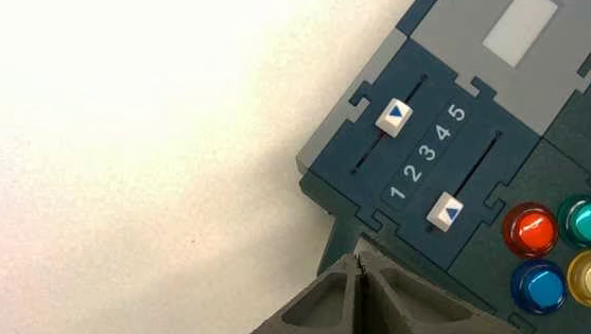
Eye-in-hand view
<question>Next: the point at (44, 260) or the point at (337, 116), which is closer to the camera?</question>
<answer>point at (337, 116)</answer>
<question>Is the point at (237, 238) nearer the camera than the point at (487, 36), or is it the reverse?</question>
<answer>point at (487, 36)</answer>
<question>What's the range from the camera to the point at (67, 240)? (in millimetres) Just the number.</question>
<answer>351</answer>
